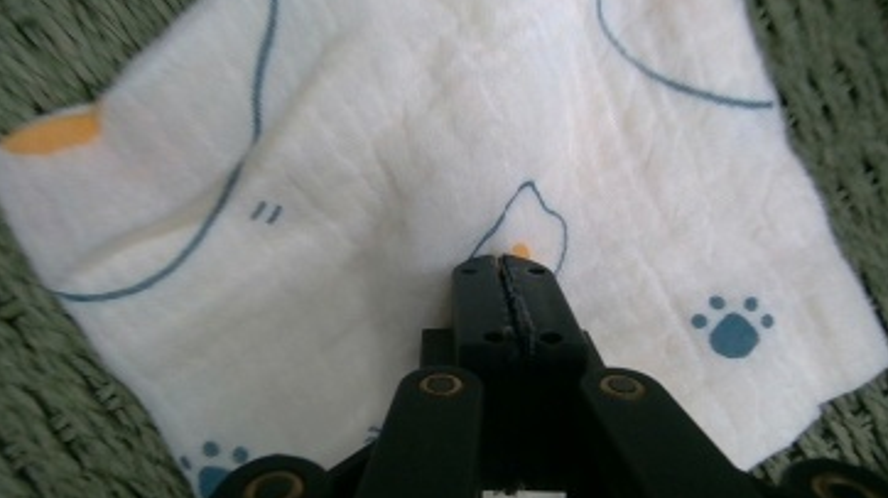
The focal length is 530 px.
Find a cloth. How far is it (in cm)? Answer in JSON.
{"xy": [366, 126], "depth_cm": 10.6}
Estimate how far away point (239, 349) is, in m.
0.112
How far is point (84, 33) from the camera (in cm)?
10.6
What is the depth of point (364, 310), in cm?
11.3
